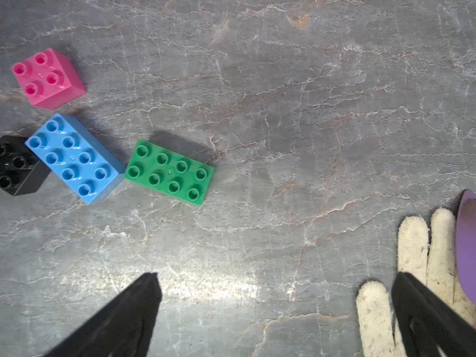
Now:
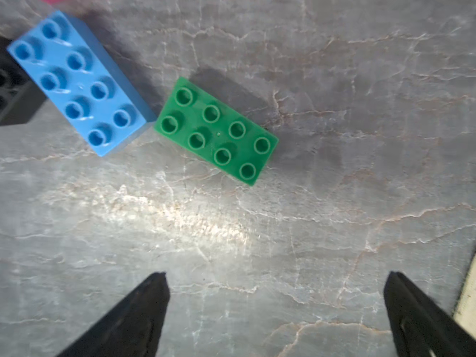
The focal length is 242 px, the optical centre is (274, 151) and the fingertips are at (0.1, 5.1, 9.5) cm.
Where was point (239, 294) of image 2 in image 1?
[208, 302]
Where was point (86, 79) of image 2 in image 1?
[75, 152]
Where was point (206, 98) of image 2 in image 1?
[157, 149]
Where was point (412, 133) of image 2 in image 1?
[319, 146]
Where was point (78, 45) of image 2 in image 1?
[70, 131]
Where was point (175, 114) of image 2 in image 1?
[137, 164]
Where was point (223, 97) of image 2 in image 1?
[173, 148]
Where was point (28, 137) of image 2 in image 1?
[37, 202]
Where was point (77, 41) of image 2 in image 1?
[69, 129]
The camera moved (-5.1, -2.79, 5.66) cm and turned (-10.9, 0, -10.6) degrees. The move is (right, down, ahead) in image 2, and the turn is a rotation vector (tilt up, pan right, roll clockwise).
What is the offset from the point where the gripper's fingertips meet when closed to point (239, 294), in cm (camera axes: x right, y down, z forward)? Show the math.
Same point in image 1: (208, 302)
Lens distortion: small
With the camera's turn undone = (208, 302) rotated by (10.9, 0, 10.6) degrees = (193, 232)
Disparity in y = 232 - 294 = -62 px
Pixels from centre = 232 - 151 = 81 px
Depth = (focal length * move down - pixels from centre * move ahead) / disparity = (242 * (-2.79) - 81 * 5.66) / (-62) = (-675.18 - 458.46) / (-62) = -1133.64 / (-62) = 18.3 cm
Right of the camera ≈ -2.6 cm
Down from the camera ≈ 10.2 cm
From the fingertips = (right, down, depth) - fingertips = (-2.6, 10.2, 18.3) - (0.1, 5.1, 9.5) = (-2.7, 5.1, 8.8) cm
Between the fingers? no
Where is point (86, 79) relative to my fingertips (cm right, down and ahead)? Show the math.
Same point in image 1: (75, 152)
Lens distortion: small, but non-square pixels can throw off triangulation
Depth ≈ 12.5 cm
Right of the camera ≈ -9.8 cm
Down from the camera ≈ -3.5 cm
From the fingertips = (right, down, depth) - fingertips = (-9.8, -3.5, 12.5) - (0.1, 5.1, 9.5) = (-9.9, -8.6, 3.0) cm
Between the fingers? no
